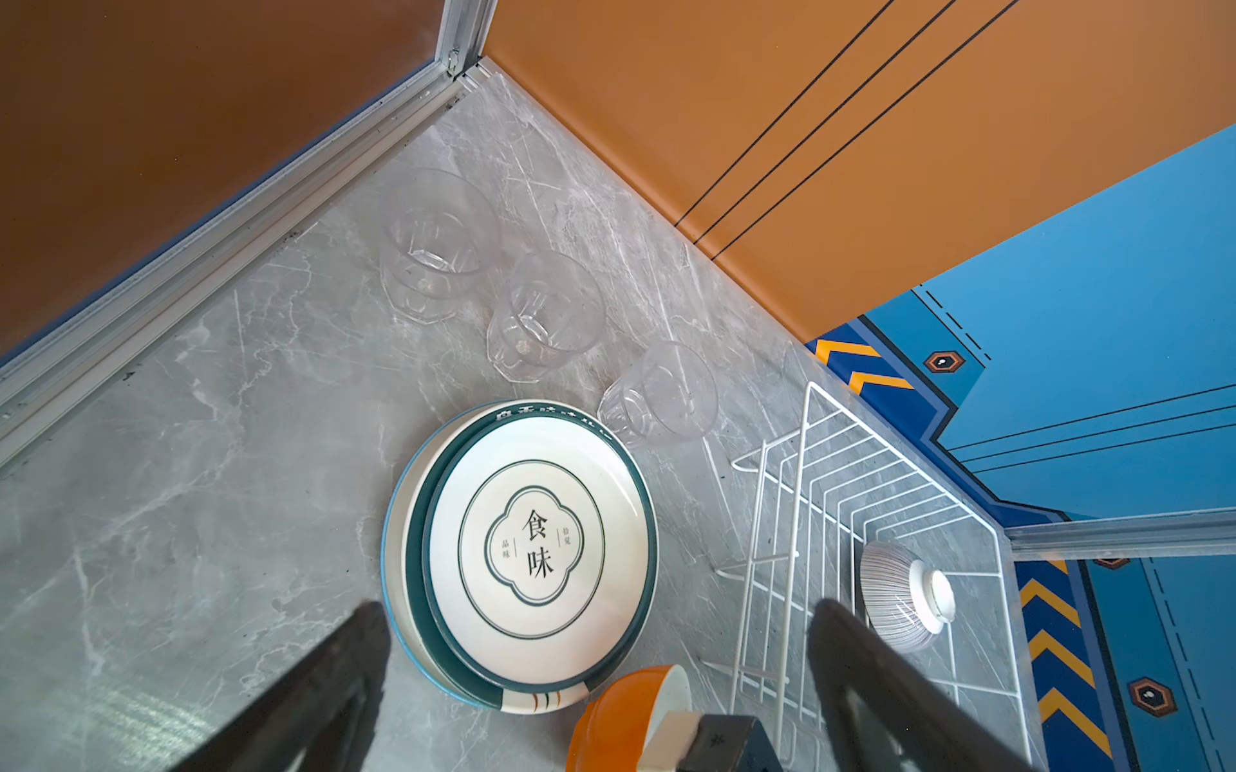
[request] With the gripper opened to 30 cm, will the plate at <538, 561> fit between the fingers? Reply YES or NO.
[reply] YES
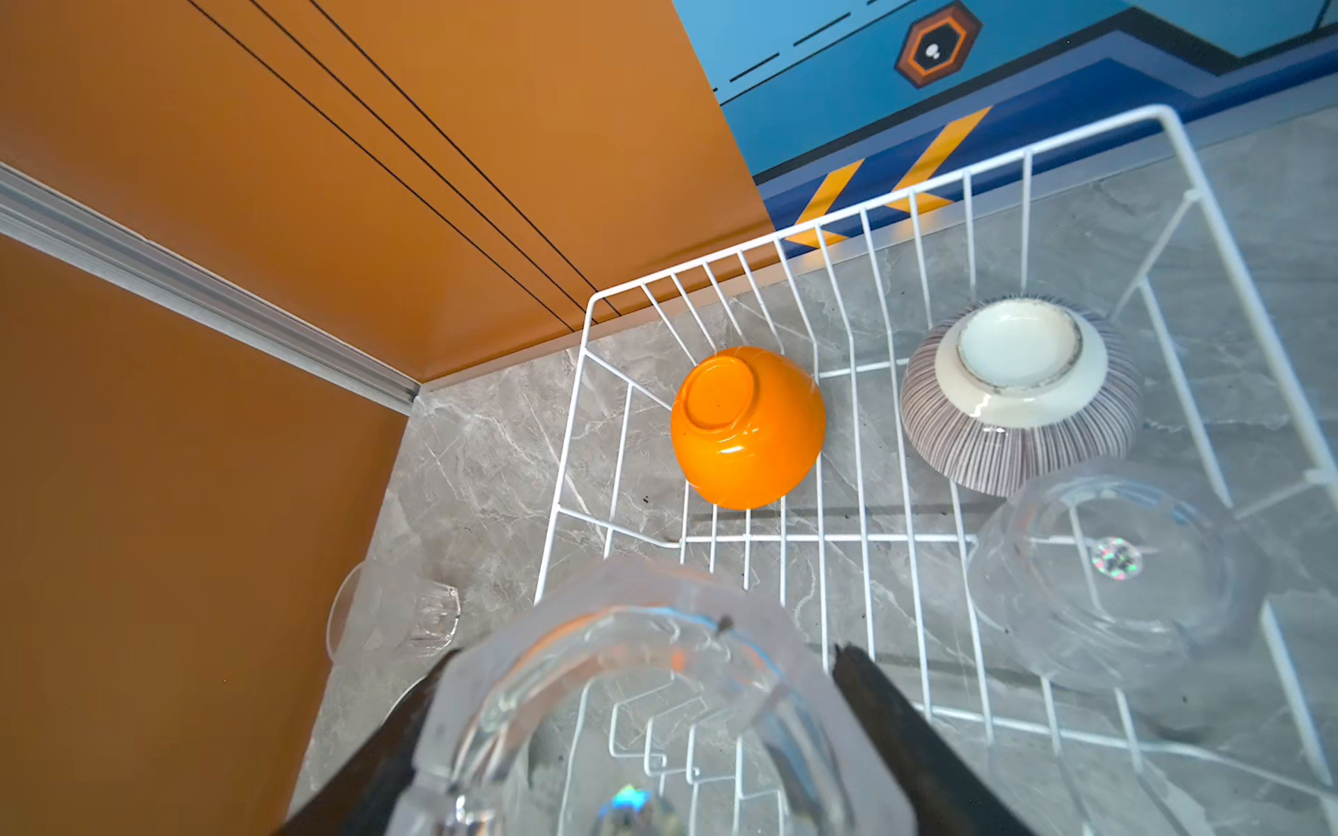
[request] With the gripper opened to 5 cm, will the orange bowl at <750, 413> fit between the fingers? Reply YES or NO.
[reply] NO
